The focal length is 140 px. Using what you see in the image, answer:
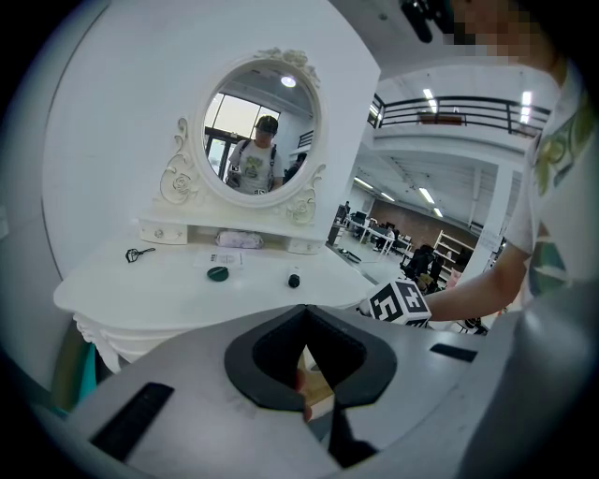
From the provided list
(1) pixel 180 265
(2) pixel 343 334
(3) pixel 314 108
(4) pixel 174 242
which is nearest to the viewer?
(2) pixel 343 334

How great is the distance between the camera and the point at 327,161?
0.64 meters

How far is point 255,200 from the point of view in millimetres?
550

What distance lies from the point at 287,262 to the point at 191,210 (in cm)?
42.7

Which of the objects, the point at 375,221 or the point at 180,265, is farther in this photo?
the point at 375,221

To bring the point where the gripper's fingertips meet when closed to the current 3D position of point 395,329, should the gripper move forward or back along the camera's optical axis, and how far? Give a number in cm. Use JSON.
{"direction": "back", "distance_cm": 4.8}

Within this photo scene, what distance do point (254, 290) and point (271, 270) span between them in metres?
0.11

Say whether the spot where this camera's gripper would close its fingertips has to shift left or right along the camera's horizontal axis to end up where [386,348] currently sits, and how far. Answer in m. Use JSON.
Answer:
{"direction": "right", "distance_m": 0.030}

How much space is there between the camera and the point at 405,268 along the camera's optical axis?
2.68 metres

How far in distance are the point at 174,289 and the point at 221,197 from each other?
0.37m

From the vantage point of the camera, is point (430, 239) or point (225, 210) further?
point (430, 239)

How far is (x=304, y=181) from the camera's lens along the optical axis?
61.5 cm

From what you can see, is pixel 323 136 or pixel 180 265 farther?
pixel 323 136

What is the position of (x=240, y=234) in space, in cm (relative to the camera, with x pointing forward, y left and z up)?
(48.8, 22.3, 1.1)

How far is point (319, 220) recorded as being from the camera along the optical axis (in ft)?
2.50

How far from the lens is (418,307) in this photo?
15.8cm

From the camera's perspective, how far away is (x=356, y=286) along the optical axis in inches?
19.64

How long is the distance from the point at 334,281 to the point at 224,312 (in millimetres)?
369

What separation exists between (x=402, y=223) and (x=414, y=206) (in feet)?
2.59

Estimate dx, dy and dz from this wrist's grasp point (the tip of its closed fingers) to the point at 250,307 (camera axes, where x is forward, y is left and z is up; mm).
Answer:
(175, 122, -102)

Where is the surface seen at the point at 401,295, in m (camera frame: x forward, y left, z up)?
(0.167, -0.141, -0.082)

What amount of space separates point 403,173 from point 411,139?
68.67 inches

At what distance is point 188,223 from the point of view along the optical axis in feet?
1.23

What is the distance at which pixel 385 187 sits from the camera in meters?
4.37

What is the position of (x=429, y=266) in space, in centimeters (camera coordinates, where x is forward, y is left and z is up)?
(238.7, -272.1, -61.5)

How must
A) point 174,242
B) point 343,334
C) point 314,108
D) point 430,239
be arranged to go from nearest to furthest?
point 343,334
point 174,242
point 314,108
point 430,239

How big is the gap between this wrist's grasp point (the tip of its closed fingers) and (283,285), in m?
0.30
